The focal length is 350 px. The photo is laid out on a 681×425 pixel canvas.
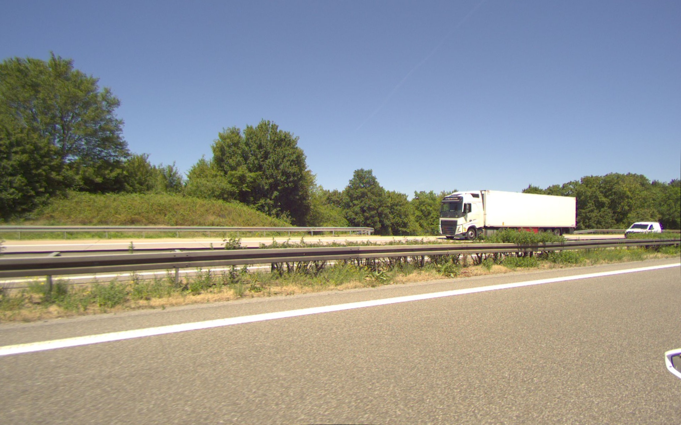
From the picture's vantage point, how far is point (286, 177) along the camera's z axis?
37429 millimetres

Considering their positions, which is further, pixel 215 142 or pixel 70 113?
pixel 215 142

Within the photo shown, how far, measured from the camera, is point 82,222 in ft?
79.1

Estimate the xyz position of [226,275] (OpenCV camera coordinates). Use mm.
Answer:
(-2471, 1238, 7411)

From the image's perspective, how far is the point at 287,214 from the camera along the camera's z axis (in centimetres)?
3822

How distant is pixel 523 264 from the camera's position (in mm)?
11094

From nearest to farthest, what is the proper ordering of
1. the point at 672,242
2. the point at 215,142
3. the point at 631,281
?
the point at 631,281
the point at 672,242
the point at 215,142

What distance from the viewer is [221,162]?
3953 cm

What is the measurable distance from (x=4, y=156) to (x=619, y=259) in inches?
1376

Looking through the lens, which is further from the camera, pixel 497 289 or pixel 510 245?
pixel 510 245

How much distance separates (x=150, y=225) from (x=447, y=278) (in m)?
20.6

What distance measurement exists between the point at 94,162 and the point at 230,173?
12101 millimetres

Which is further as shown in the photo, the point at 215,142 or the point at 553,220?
the point at 215,142

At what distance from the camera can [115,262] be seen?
616cm

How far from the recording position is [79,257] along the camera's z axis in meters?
5.88

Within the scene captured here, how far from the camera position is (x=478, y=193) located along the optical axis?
28.6 meters

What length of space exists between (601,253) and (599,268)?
4504mm

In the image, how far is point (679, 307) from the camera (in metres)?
5.95

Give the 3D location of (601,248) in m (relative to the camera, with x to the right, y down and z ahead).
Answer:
(11.12, 1.37, 15.03)

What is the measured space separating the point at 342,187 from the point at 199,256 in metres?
70.2

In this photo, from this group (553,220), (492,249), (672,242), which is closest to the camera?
(492,249)

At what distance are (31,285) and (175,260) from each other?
292 centimetres

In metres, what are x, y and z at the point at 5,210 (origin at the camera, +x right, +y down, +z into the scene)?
(-21.74, -0.25, 22.47)
